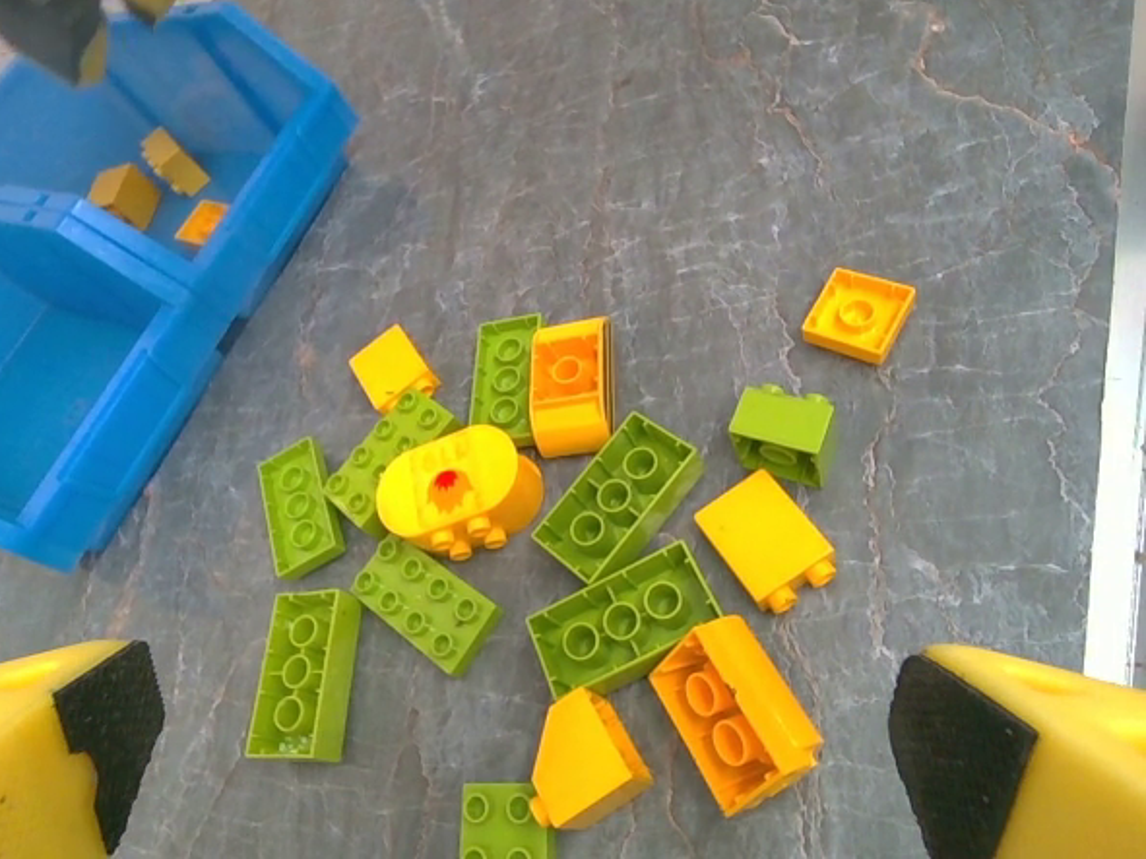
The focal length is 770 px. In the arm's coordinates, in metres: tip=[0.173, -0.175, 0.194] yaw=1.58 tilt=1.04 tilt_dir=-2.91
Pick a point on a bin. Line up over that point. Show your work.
Bin: at (303, 142)
Spot straight below the gripper: (730, 785)
Error right in the image ≈ -0.191 m
Error up in the image ≈ 0.337 m
Image right, in the arm's axes = (cos(yaw), sin(yaw)) = (cos(1.58), sin(1.58)) = (-0.009, 1.000)
Image up, in the arm's axes = (-sin(yaw), cos(yaw)) = (-1.000, -0.009)
Move = error right * image right + error up * image up = -0.191 * (-0.009, 1.000) + 0.337 * (-1.000, -0.009) = (-0.335, -0.194) m
New position = tip + move = (0.173, -0.175) + (-0.335, -0.194) = (-0.162, -0.369) m
Distance to move = sqrt((-0.335)^2 + (-0.194)^2) = 0.387 m
Lined up to begin with (within 0.02 m)? 0.387 >= 0.02, so no
